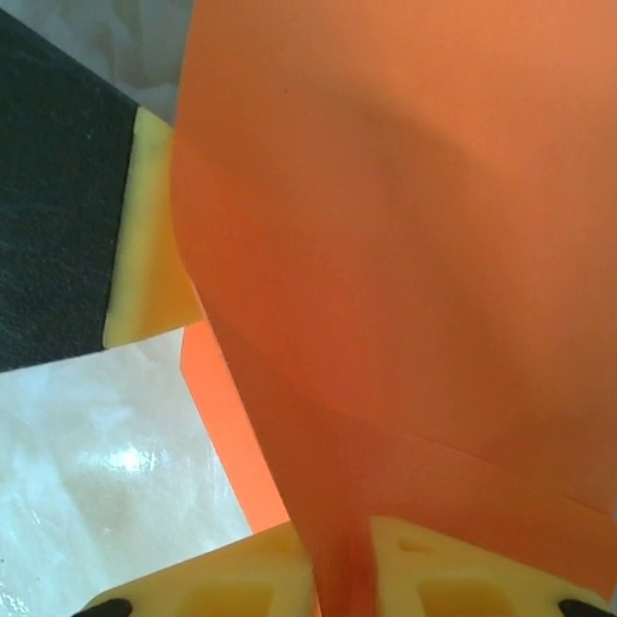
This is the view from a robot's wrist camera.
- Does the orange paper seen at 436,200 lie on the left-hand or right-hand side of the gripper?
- Right.
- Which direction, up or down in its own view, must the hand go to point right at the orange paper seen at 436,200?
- Up.
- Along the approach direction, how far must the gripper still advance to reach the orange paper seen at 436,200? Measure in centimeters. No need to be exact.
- Around 3 centimetres.
